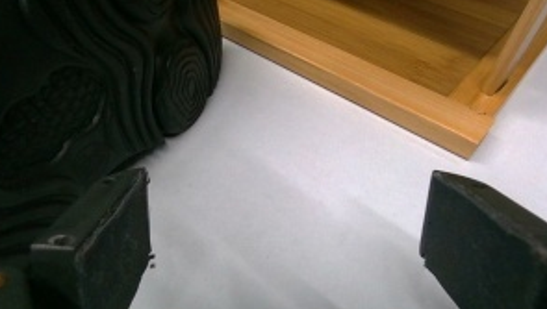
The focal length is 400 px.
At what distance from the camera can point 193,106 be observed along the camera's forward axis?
0.174 meters

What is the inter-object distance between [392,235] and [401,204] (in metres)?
0.015

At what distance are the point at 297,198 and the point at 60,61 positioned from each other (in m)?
0.092

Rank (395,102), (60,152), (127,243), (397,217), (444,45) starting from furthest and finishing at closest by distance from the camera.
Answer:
(444,45) > (395,102) > (397,217) > (60,152) > (127,243)

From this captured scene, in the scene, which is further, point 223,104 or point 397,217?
point 223,104

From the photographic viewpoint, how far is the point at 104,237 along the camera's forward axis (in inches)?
2.70

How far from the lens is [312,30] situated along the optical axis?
0.224 metres

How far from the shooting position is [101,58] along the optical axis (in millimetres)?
122

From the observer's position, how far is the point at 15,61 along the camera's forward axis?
0.099 m

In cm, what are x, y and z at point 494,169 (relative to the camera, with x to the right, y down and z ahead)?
(8.8, 0.6, 16.8)

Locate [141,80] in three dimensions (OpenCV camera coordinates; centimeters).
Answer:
(-4.6, -2.6, 14.0)

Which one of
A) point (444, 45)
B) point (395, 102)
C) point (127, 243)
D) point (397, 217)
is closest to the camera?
point (127, 243)

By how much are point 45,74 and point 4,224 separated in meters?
0.044

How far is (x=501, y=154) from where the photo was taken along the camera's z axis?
173 mm

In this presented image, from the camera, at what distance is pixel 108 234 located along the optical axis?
7.0 centimetres

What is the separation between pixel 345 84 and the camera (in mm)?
190

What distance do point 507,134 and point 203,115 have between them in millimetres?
134

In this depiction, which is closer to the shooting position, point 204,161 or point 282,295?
point 282,295

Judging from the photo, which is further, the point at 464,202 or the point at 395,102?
the point at 395,102

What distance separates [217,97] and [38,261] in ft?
0.457

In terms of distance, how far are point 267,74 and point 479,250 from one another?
0.143 m

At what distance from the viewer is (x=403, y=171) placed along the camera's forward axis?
16.5 centimetres

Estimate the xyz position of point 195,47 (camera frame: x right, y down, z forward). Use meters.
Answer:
(-0.032, -0.045, 0.166)
